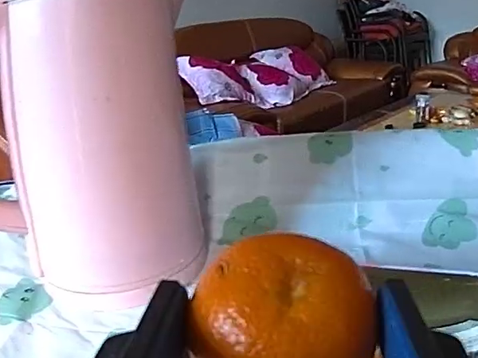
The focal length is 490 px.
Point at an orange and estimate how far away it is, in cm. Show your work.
Location: (284, 308)
Endpoints: (187, 324), (374, 324)
Span in pixels = 374 − 187 = 187 px
Physical span ≈ 4.2 cm
Depth = focal length × physical span ÷ span in pixels = 490 × 4.2 ÷ 187 = 11.0 cm
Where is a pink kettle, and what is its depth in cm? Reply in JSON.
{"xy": [106, 212], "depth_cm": 30.6}
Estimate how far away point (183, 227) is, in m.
0.350
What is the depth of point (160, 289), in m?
0.108
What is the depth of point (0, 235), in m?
0.383
